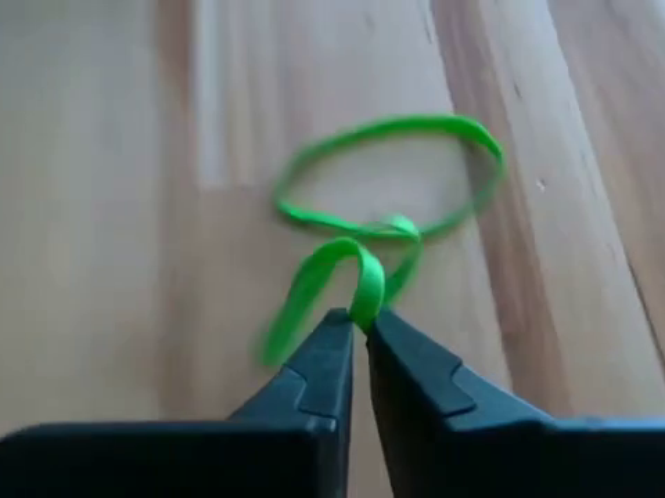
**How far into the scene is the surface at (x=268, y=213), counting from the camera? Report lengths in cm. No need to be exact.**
14 centimetres

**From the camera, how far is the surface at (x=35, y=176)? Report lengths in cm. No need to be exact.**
14 centimetres

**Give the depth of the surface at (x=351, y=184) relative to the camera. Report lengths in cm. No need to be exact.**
14 centimetres

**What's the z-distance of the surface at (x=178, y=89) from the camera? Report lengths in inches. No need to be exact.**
6 inches

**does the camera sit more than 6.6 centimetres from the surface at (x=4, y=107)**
Yes

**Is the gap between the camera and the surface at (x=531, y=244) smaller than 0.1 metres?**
No

